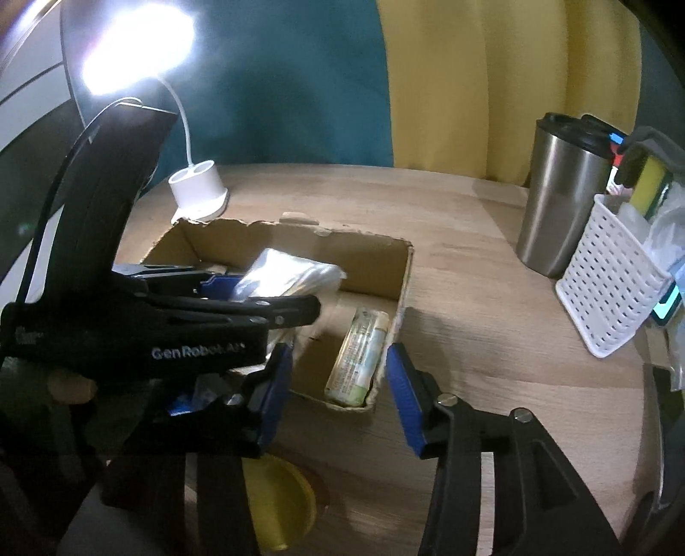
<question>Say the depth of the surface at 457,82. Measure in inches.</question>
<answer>10.4 in</answer>
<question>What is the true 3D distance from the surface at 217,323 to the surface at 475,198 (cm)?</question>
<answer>38.4 cm</answer>
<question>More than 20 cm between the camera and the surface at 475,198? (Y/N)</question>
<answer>Y</answer>
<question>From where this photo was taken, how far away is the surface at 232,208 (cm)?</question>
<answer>40.3 cm</answer>
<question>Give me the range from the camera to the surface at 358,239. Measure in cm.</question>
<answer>19.8 cm</answer>
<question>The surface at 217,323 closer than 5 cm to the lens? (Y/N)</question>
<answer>N</answer>
